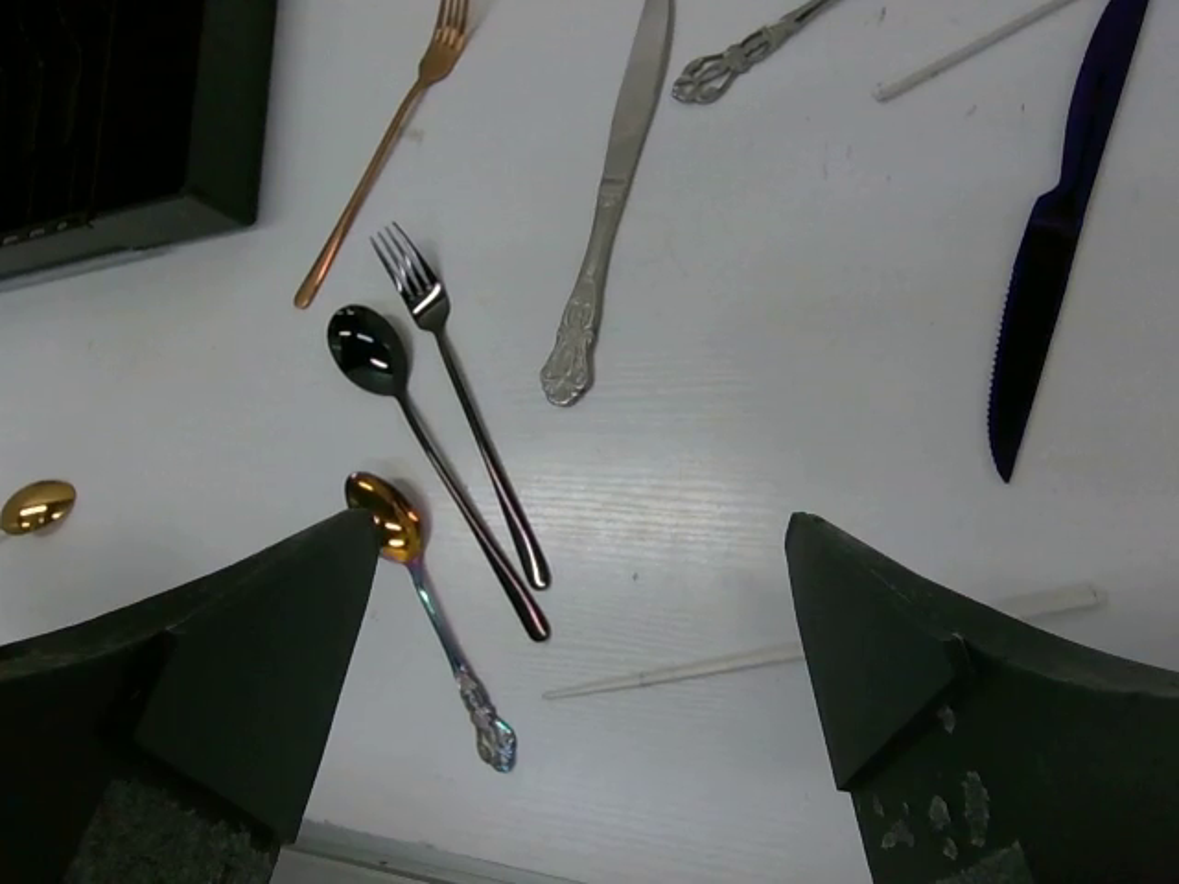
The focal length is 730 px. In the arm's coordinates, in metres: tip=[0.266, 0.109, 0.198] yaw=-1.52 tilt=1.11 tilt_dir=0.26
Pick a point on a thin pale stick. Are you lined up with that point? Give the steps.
Thin pale stick: at (1082, 597)
Where the gripper would land if lowered straight down: (756, 556)
Error right in the image ≈ 0.120 m
Error up in the image ≈ -0.016 m
Image right, in the arm's axes = (cos(yaw), sin(yaw)) = (cos(-1.52), sin(-1.52)) = (0.051, -0.999)
Image up, in the arm's axes = (-sin(yaw), cos(yaw)) = (0.999, 0.051)
Move = error right × image right + error up × image up = 0.120 × (0.051, -0.999) + (-0.016) × (0.999, 0.051) = (-0.010, -0.121) m
Target = tip + move = (0.266, 0.109) + (-0.010, -0.121) = (0.256, -0.012) m
Distance to move = √((-0.010)² + (-0.121)²) = 0.121 m
Lined up (within 0.02 m)? 0.121 ≥ 0.02, so no
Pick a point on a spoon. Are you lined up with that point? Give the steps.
Spoon: at (365, 492)
Where the gripper would land if lowered straight down: (756, 556)
Error right in the image ≈ -0.192 m
Error up in the image ≈ 0.034 m
Image right, in the arm's axes = (cos(yaw), sin(yaw)) = (cos(-1.52), sin(-1.52)) = (0.051, -0.999)
Image up, in the arm's axes = (-sin(yaw), cos(yaw)) = (0.999, 0.051)
Move = error right × image right + error up × image up = -0.192 × (0.051, -0.999) + 0.034 × (0.999, 0.051) = (0.024, 0.194) m
Target = tip + move = (0.266, 0.109) + (0.024, 0.194) = (0.290, 0.303) m
Distance to move = √(0.024² + 0.194²) = 0.195 m
Lined up (within 0.02 m)? 0.195 ≥ 0.02, so no
